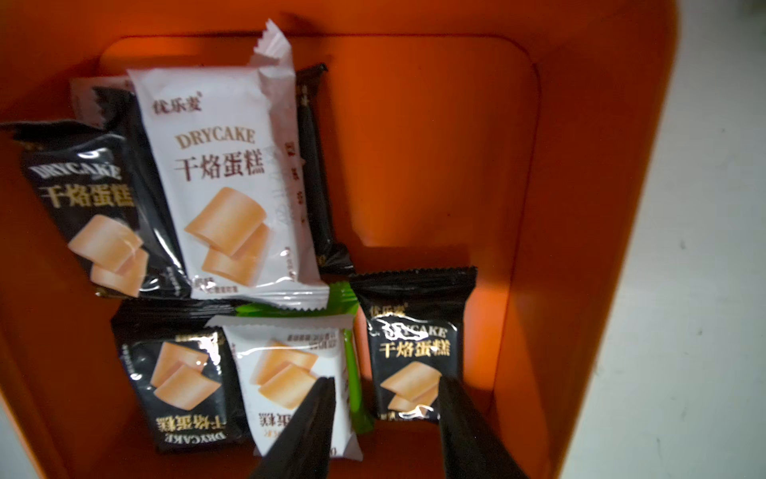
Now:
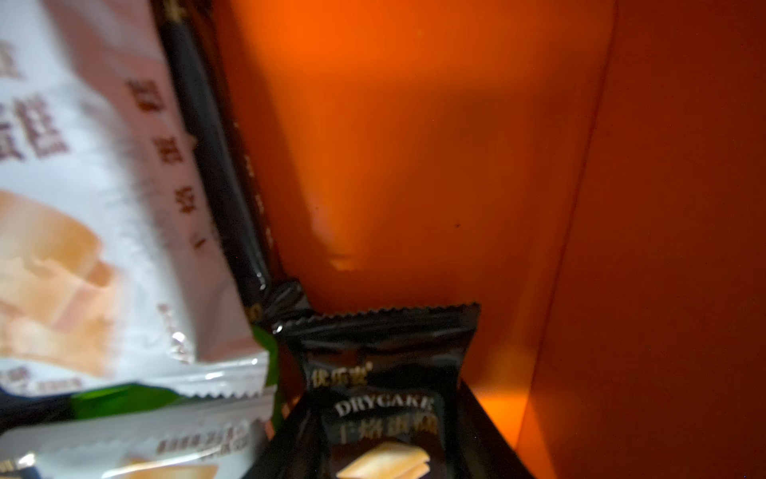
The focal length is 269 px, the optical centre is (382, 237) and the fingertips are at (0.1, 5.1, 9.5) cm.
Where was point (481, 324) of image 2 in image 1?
[477, 280]
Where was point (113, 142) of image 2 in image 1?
[282, 169]
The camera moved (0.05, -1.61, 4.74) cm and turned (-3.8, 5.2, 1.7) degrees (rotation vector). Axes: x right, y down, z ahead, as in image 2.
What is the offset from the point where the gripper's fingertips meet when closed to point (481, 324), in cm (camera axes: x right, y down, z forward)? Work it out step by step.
Same point in image 1: (477, 280)
Lens distortion: small
Corrected for the turn = (477, 280) rotated by (3.8, -5.2, -1.7) degrees = (451, 259)
Shift in y = 259 − 324 = -65 px
Pixels from centre = 259 − 237 = 22 px
Depth = (focal length × move down − pixels from centre × move ahead) ÷ shift = (269 × (-1.61) − 22 × 4.74) ÷ (-65) = (-433.09 − 104.28) ÷ (-65) = -537.37 ÷ (-65) = 8.3 cm
Right of the camera ≈ 3.0 cm
Down from the camera ≈ 2.5 cm
From the fingertips = (right, down, depth) − fingertips = (3.0, 2.5, 8.3) − (0.1, 5.1, 9.5) = (2.9, -2.6, -1.2) cm
Is that point where the fingertips would close? no
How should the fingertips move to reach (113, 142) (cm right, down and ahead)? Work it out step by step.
Same point in image 1: (282, 169)
Lens distortion: small
Corrected for the turn = (282, 169) rotated by (3.8, -5.2, -1.7) degrees = (248, 150)
Shift in x = 248 − 113 = 135 px
Pixels from centre = 248 − 382 = -134 px
Depth = (focal length × move right − pixels from centre × move ahead) ÷ shift = (269 × 0.05 − (-134) × 4.74) ÷ 135 = (13.45 − (-635.16)) ÷ 135 = 648.61 ÷ 135 = 4.8 cm
Right of the camera = (x − centre x) × depth ÷ focal length = (113 − 382) × 4.8 ÷ 269 = -4.8 cm
Down from the camera = (y − centre y) × depth ÷ focal length = (142 − 237) × 4.8 ÷ 269 = -1.7 cm
From the fingertips = (right, down, depth) − fingertips = (-4.8, -1.7, 4.8) − (0.1, 5.1, 9.5) = (-4.9, -6.8, -4.7) cm
Is that point where the fingertips would close? no
